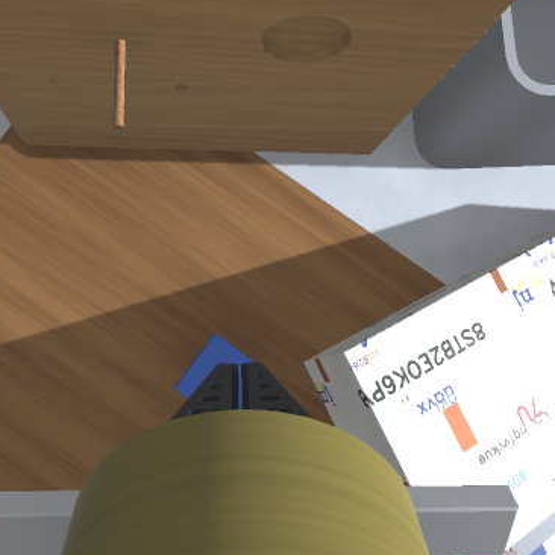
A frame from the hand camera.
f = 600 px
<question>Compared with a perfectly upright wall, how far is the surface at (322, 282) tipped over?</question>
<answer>Roughly 90 degrees</answer>
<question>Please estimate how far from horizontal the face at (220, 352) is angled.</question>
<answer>Roughly 0 degrees</answer>
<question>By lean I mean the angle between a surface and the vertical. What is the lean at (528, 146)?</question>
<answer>Roughly 0 degrees</answer>
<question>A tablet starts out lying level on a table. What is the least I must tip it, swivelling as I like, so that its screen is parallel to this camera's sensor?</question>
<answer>Roughly 12 degrees</answer>
